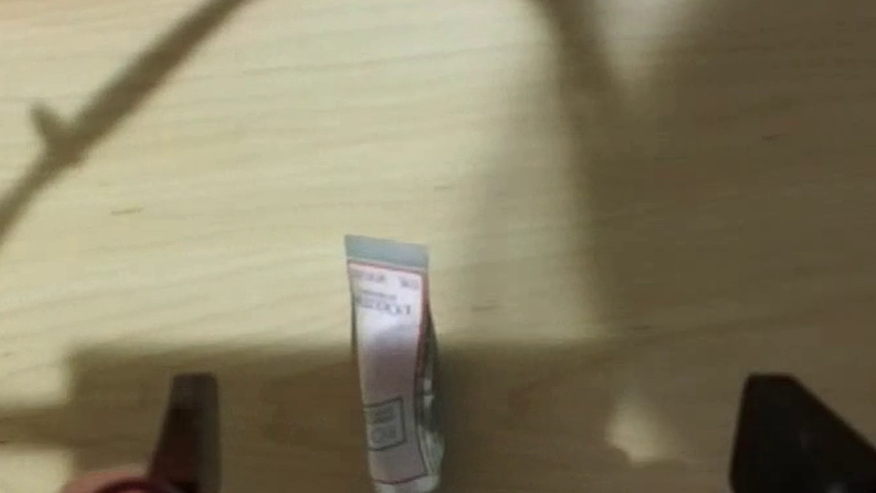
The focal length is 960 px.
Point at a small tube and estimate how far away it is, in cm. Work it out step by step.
Position in the image: (394, 380)
Opposite edges: (360, 387), (437, 380)
Size in pixels = sqrt((437 - 360)**2 + (387 - 380)**2) = 77 px
Real size ~ 2.1 cm
Depth = focal length * real size / size in pixels = 960 * 2.1 / 77 = 26.2 cm
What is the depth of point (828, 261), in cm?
24.1
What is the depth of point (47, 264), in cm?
27.2
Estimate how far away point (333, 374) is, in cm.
26.9
